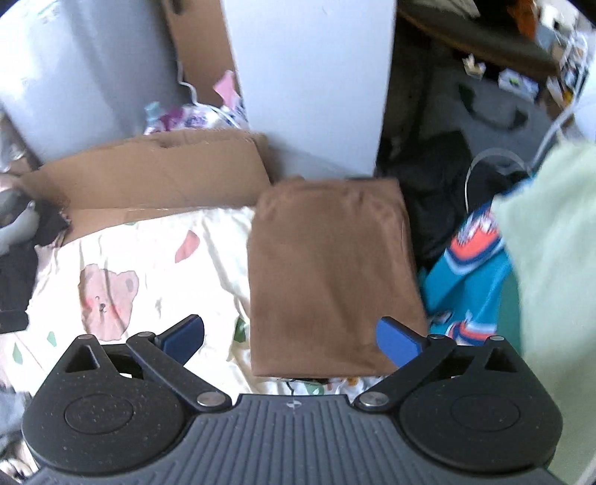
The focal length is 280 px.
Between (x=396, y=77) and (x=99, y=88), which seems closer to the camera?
(x=99, y=88)

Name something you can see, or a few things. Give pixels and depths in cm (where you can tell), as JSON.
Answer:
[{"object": "cream bedsheet", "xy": [209, 239], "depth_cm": 58.3}, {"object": "pale green cloth", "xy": [551, 261]}, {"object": "black bag", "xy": [432, 202], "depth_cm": 53.1}, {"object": "folded brown garment", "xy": [328, 276], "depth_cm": 44.2}]

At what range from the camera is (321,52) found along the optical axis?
34.0 centimetres

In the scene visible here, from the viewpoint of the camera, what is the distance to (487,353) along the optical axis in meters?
0.07

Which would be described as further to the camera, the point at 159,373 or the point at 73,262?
the point at 73,262

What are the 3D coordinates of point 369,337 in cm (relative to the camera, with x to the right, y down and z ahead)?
(10.6, 12.6, 40.7)

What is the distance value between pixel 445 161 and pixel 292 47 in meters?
0.42

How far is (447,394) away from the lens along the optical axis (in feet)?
0.18

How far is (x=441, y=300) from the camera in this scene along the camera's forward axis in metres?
0.38

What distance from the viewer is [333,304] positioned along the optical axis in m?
0.43

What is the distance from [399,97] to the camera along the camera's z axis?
604 mm

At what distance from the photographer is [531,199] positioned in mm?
187

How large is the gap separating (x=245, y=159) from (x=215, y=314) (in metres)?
0.31

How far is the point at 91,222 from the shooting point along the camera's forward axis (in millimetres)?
690

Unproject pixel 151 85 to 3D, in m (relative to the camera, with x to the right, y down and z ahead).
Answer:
(-0.395, -0.452, 0.543)

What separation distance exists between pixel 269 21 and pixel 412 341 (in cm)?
43.7

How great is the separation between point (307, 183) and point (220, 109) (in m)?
0.26

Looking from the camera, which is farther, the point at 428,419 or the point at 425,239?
the point at 425,239
